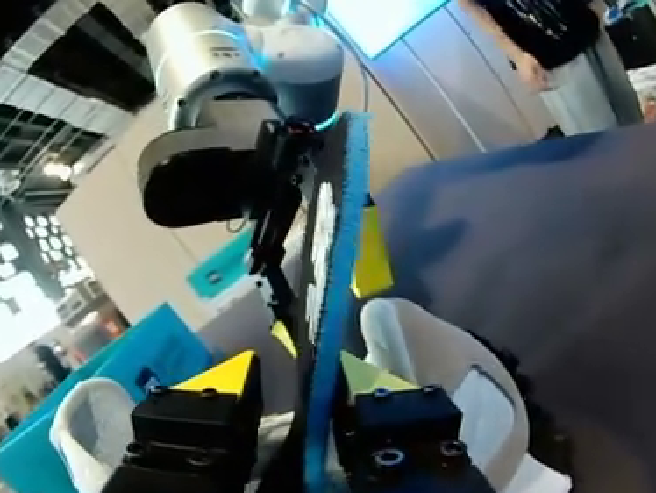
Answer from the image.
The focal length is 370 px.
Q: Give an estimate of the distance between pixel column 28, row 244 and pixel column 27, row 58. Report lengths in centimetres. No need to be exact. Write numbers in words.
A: three hundred eighty-one centimetres
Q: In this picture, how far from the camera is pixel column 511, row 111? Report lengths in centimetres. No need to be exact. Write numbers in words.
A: two hundred twenty-five centimetres
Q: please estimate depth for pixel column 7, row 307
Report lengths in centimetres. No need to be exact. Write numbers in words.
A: four hundred seventy-seven centimetres
